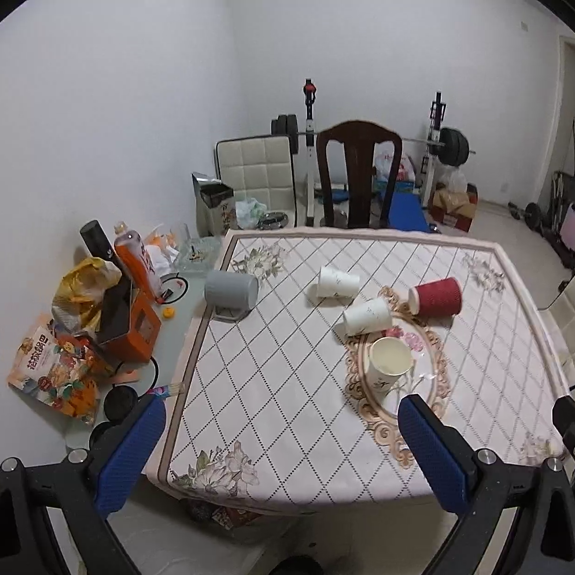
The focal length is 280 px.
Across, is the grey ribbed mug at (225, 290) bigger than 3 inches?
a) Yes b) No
a) Yes
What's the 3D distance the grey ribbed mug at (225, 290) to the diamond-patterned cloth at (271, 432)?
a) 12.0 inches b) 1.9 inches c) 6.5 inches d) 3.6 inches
a) 12.0 inches
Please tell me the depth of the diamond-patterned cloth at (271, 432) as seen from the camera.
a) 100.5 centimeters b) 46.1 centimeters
b) 46.1 centimeters
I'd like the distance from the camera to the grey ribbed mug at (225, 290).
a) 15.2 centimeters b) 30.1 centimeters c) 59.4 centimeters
c) 59.4 centimeters
